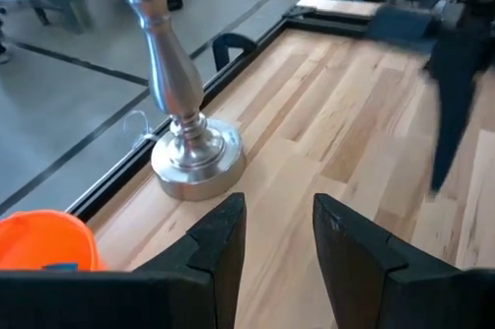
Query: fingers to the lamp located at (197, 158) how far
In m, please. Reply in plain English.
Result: The Euclidean distance from the gripper fingertips to the lamp located at (197, 158) is 0.316m.
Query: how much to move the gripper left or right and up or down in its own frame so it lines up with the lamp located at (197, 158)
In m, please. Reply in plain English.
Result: The in-plane displacement from the gripper axis to the lamp located at (197, 158) amounts to 0.083m to the left and 0.091m down.
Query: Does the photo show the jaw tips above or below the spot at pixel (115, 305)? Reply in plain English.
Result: In the photo, the jaw tips are above the spot at pixel (115, 305).
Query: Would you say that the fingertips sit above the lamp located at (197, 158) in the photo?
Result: No.
